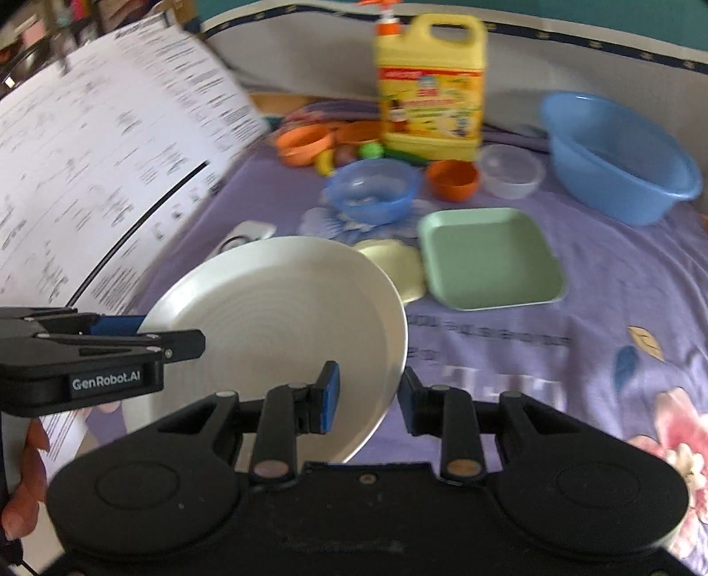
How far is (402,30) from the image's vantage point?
1.117 feet

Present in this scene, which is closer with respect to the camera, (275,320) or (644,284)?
(275,320)

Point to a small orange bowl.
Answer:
[451, 180]

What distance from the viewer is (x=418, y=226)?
0.376 m

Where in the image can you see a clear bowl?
[511, 172]

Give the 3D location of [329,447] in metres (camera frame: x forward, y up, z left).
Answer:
(0.136, -0.068, 0.016)

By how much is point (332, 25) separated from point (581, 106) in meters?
0.457

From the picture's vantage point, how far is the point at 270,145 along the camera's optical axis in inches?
21.84

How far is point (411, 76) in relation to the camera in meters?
0.370

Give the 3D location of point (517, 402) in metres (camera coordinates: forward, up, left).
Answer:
(0.082, -0.031, -0.043)

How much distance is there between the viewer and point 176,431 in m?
0.069

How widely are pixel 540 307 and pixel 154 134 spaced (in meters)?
0.633

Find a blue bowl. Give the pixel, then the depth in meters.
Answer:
(372,188), 0.417 meters

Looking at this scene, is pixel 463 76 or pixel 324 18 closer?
pixel 463 76

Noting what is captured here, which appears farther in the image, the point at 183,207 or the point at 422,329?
the point at 183,207

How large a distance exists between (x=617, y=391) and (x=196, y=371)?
326 mm

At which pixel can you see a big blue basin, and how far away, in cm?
(619, 155), 41.3 cm

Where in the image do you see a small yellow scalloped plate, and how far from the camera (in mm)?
(397, 261), 339 mm

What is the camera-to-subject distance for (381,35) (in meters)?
0.343

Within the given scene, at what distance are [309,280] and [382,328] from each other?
0.060m

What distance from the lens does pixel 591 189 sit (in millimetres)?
336

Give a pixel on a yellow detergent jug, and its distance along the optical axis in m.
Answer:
(430, 93), 0.380 m

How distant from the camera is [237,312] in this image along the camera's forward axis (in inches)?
7.74
